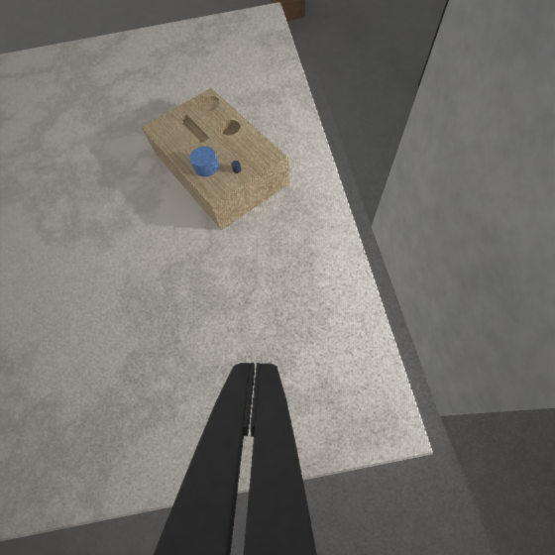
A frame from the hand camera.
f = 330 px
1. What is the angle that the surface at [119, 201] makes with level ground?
0°
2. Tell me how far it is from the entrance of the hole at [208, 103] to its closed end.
5 millimeters
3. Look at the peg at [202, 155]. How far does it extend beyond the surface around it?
18 millimeters
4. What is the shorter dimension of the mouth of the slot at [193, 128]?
14 millimeters
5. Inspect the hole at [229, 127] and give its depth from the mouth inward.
14 millimeters
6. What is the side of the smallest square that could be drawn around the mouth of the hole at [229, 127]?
27 millimeters
